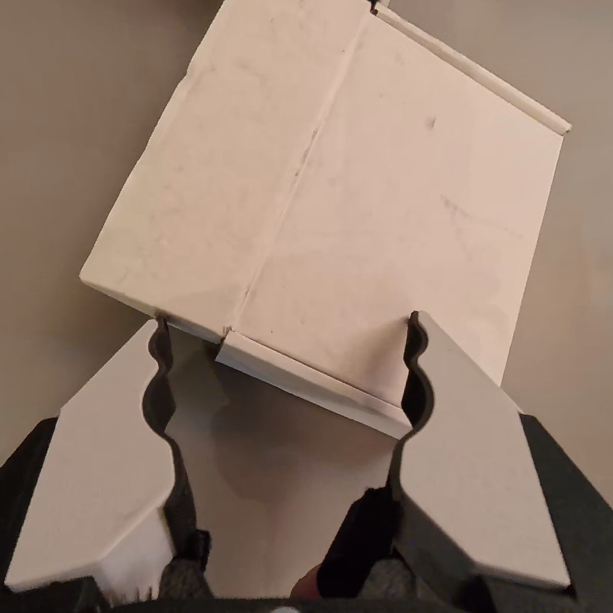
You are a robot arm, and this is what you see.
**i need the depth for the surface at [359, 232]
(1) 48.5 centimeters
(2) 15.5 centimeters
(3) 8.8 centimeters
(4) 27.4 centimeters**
(2) 15.5 centimeters

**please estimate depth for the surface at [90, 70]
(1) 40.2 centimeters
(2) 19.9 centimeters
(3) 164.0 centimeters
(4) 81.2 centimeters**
(2) 19.9 centimeters

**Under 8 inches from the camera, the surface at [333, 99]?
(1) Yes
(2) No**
(1) Yes

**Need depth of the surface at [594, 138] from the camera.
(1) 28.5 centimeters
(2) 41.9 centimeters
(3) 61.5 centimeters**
(1) 28.5 centimeters

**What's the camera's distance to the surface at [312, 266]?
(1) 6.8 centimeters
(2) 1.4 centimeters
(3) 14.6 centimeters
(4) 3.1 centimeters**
(3) 14.6 centimeters

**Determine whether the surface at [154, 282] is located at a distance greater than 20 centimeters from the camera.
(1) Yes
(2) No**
(2) No

